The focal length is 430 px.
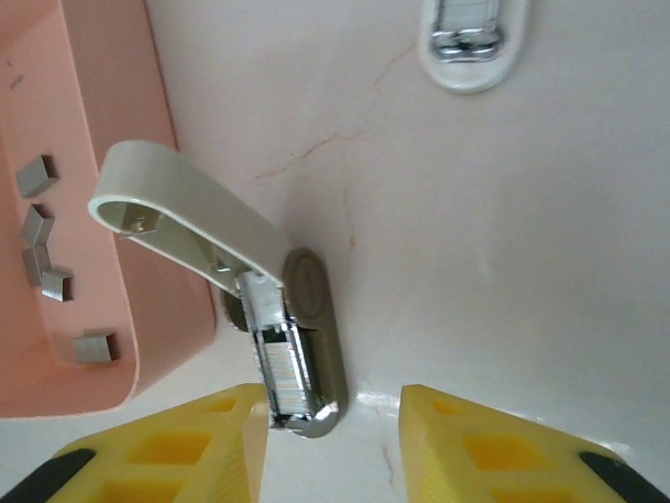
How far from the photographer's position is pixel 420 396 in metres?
0.08

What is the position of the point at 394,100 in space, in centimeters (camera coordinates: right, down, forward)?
(1.8, -4.7, 13.3)

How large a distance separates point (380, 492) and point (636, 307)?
10.0cm

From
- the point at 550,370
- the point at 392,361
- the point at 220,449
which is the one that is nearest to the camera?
the point at 220,449

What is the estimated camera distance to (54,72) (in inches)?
7.89

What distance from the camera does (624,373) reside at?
0.11 metres

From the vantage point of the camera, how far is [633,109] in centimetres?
10.8

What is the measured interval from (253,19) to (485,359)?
0.14 meters

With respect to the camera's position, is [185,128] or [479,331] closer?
[479,331]

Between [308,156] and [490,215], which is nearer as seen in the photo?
[490,215]

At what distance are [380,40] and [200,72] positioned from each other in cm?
7.3

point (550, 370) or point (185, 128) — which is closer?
point (550, 370)

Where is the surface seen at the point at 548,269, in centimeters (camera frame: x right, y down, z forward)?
(5.9, 0.5, 12.0)

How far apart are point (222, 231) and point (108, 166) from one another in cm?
2.9

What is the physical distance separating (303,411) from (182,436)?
75 millimetres

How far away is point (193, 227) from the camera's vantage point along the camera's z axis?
0.327 feet

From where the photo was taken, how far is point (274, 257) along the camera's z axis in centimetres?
12.7

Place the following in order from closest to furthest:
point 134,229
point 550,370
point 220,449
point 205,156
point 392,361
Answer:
point 220,449 < point 134,229 < point 550,370 < point 392,361 < point 205,156

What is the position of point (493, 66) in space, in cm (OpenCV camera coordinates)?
(4.1, -4.8, 11.2)

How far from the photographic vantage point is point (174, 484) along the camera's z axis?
0.186 feet

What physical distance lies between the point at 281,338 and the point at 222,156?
0.240ft

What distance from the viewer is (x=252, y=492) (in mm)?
80

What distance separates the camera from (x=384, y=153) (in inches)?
5.37
